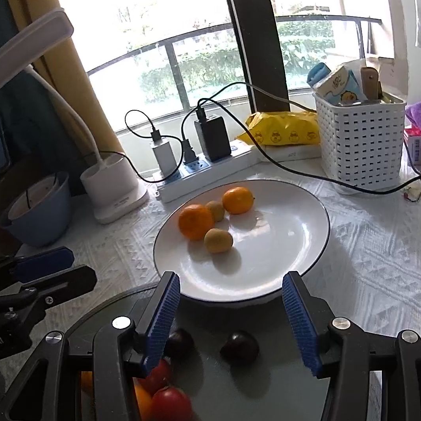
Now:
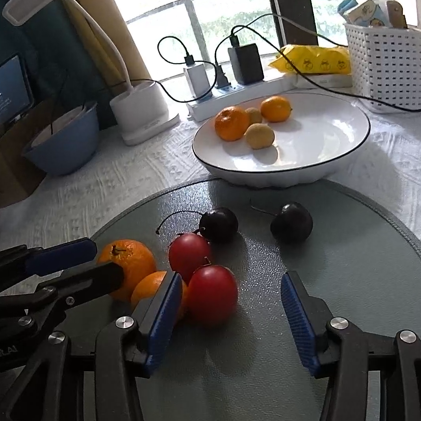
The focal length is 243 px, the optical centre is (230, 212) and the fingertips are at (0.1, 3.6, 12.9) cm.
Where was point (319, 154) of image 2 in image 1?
[277, 262]
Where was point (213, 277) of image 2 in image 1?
[170, 397]
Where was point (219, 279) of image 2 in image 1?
[175, 399]
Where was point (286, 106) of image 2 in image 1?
[247, 198]
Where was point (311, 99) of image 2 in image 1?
[274, 188]
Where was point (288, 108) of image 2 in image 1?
[250, 199]
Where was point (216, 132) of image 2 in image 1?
[179, 229]
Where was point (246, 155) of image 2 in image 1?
[206, 261]
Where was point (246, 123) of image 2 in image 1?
[207, 221]
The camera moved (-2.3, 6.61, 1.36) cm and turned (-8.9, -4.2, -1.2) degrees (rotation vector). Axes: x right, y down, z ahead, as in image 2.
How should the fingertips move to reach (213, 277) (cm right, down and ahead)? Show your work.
In image 1: (170, 397)
Lens distortion: too large to triangulate
Estimated depth ≈ 12.6 cm
Right of the camera = (x - centre x) × depth / focal length = (213 - 230) × 12.6 / 243 = -0.9 cm
Down from the camera = (y - centre y) × depth / focal length = (277 - 212) × 12.6 / 243 = 3.4 cm
From the fingertips = (right, down, depth) - fingertips = (-0.9, 3.4, 12.6) - (0.1, 3.6, 12.9) = (-1.0, -0.2, -0.3) cm
Between the fingers? yes
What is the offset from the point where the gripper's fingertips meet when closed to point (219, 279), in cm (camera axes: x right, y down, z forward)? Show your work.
In image 1: (175, 399)
Lens distortion: too large to triangulate
Estimated depth ≈ 12.5 cm
Right of the camera ≈ -0.6 cm
Down from the camera ≈ 3.6 cm
From the fingertips = (right, down, depth) - fingertips = (-0.6, 3.6, 12.5) - (0.1, 3.6, 12.9) = (-0.7, 0.0, -0.4) cm
Between the fingers? yes
